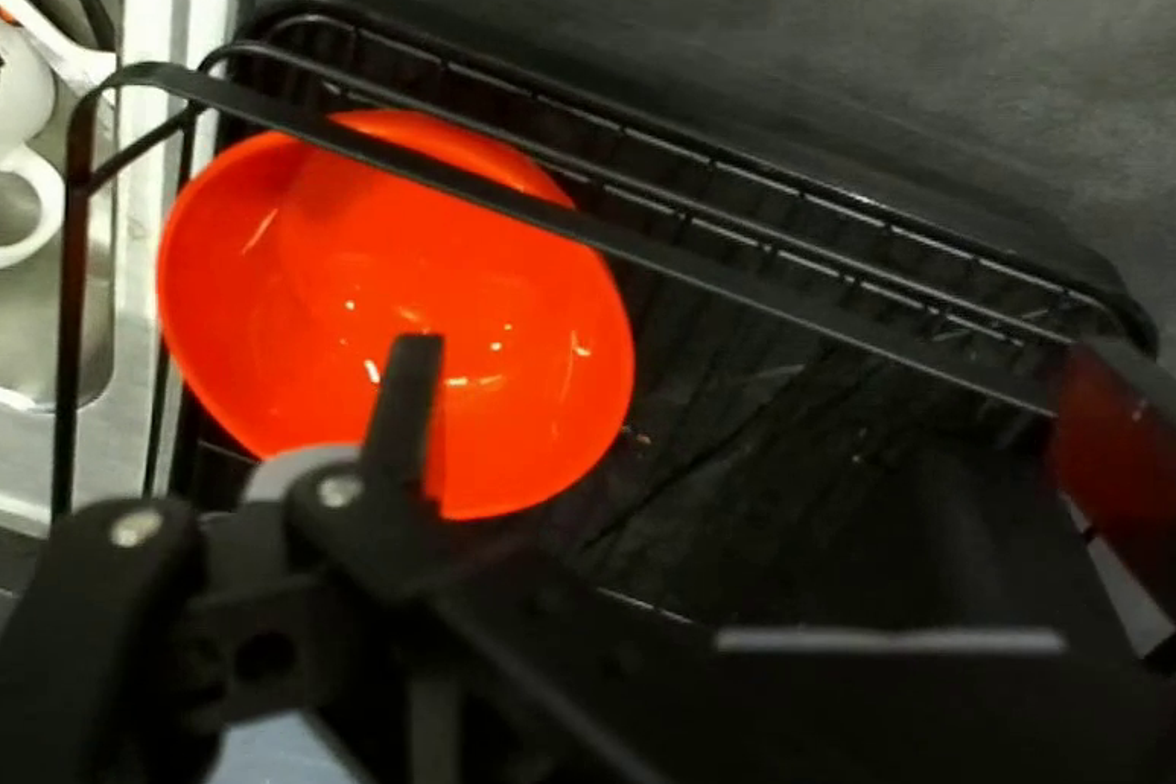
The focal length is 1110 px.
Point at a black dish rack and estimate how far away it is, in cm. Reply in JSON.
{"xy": [855, 331], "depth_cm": 25.1}
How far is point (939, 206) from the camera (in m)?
0.326
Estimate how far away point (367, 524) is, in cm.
10.8
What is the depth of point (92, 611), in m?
0.094
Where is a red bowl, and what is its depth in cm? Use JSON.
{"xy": [327, 259], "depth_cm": 35.0}
